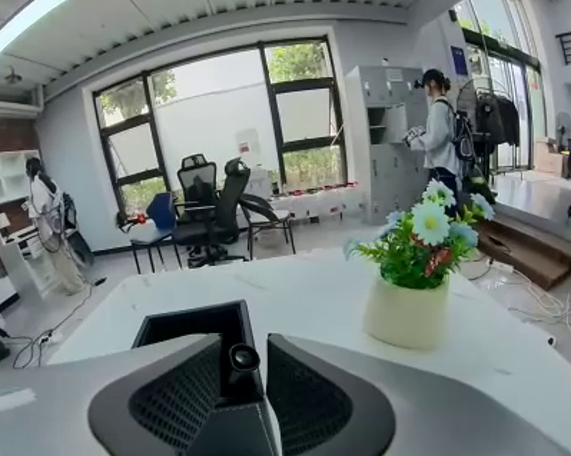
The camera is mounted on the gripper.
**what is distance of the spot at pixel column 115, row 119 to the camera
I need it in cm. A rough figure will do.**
242cm

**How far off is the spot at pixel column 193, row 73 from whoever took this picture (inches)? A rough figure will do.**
96in

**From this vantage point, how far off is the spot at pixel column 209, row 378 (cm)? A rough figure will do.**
7cm

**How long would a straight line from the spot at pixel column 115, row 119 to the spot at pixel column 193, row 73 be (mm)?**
1391mm

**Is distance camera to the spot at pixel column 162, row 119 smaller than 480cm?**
yes

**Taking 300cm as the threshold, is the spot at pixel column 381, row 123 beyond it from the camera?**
no

